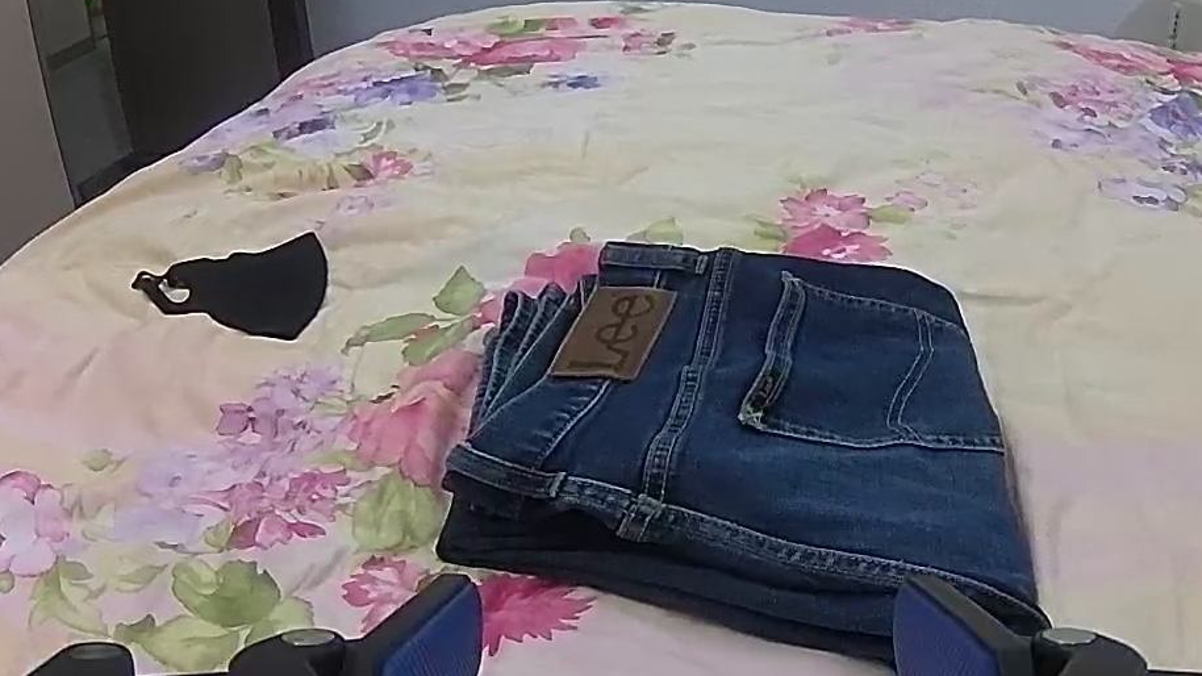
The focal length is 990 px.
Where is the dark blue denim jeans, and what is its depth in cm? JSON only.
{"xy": [802, 445], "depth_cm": 45.1}
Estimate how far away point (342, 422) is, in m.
0.529
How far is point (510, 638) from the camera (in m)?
0.398
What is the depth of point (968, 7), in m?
2.193
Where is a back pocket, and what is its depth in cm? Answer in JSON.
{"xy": [854, 374], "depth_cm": 50.9}
